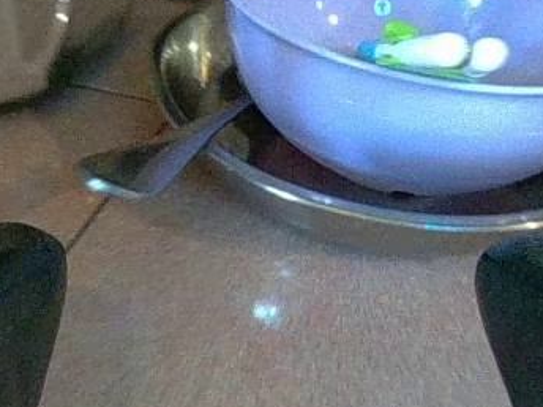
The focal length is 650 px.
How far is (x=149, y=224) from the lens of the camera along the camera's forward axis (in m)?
0.213

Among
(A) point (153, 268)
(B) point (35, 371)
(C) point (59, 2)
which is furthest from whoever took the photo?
(C) point (59, 2)

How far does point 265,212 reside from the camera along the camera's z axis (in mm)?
204

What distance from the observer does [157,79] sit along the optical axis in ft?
0.795

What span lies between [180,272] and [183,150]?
3.8 centimetres

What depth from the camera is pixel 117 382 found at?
0.540 ft

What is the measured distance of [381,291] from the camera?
19.8cm

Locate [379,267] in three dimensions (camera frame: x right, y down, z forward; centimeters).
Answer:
(3.5, 2.1, 20.5)

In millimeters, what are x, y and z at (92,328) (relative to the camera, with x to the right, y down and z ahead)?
(-51, 36, 177)

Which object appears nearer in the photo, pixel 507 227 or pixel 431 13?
pixel 507 227

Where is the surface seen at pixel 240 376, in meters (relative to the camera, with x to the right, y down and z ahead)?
(-0.008, 0.047, 0.171)

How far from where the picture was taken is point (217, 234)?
8.32 inches

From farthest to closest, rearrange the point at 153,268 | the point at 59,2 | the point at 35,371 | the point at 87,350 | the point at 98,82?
the point at 98,82, the point at 59,2, the point at 153,268, the point at 87,350, the point at 35,371

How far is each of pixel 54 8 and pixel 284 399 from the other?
164 mm

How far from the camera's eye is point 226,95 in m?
0.262

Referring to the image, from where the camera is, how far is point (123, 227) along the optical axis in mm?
211

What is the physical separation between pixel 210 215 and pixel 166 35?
0.092m

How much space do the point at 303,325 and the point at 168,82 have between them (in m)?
0.113

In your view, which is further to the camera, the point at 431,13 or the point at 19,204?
the point at 431,13

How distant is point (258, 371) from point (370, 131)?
0.077m

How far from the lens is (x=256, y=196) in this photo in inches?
7.77

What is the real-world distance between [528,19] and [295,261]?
0.476ft

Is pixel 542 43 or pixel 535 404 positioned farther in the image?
pixel 542 43
